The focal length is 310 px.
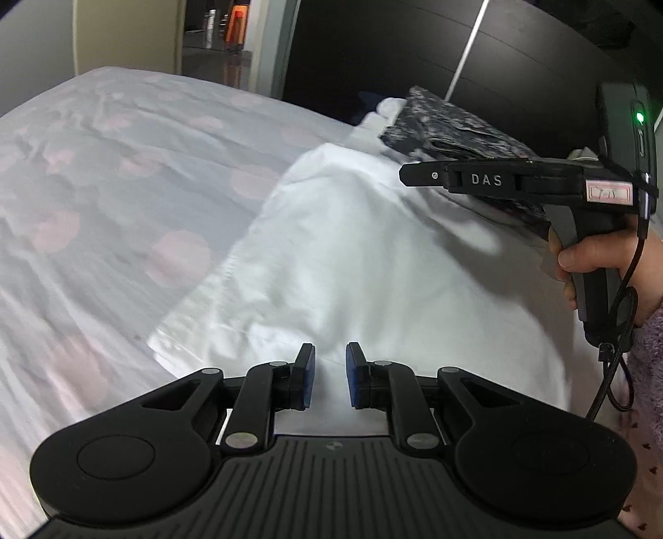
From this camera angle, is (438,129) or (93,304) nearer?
(93,304)

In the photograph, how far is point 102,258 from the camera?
0.239 m

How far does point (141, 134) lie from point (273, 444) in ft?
1.656

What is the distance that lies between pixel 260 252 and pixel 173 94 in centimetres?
55.1

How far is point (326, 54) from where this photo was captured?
1.194m

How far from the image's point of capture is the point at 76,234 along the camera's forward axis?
0.803 ft

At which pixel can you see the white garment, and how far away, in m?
(373,265), 0.196 m

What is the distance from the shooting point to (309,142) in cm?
44.6

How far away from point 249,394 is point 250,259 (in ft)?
0.403

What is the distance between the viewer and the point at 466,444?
0.056 m

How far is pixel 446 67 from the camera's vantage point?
1.012 m

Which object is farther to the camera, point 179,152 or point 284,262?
point 179,152

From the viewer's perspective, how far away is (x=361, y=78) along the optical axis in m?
1.217

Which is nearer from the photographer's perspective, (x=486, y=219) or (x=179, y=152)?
(x=486, y=219)

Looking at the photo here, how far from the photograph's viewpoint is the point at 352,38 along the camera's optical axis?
1086mm

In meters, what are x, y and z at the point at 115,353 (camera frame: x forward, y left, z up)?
(0.191, 0.168, -0.059)

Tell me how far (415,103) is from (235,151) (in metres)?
0.247

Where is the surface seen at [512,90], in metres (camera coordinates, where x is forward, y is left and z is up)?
(0.940, -0.739, 0.767)
